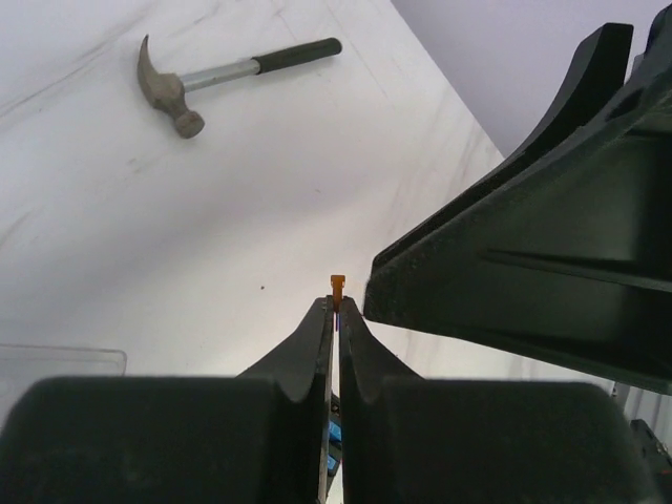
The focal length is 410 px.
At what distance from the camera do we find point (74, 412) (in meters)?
0.033

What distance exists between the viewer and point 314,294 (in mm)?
300

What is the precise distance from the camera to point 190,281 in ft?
0.831

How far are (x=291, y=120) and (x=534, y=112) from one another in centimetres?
37.3

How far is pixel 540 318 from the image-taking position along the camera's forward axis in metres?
0.109

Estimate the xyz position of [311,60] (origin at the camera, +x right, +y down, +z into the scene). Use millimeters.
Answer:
(-25, -199, 420)

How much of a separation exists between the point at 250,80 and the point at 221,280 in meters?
0.198

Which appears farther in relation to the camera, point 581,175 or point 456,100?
point 456,100

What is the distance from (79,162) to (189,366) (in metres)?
0.141

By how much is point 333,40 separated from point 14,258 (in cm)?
36.9

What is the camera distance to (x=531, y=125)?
56.9 cm

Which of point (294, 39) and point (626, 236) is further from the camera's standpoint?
point (294, 39)

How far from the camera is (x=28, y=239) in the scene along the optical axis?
215 mm

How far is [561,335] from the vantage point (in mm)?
108

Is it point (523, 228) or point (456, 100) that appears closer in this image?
point (523, 228)

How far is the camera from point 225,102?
1.100 feet

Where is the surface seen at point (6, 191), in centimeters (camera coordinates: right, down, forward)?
(-17.7, -3.4, 21.9)
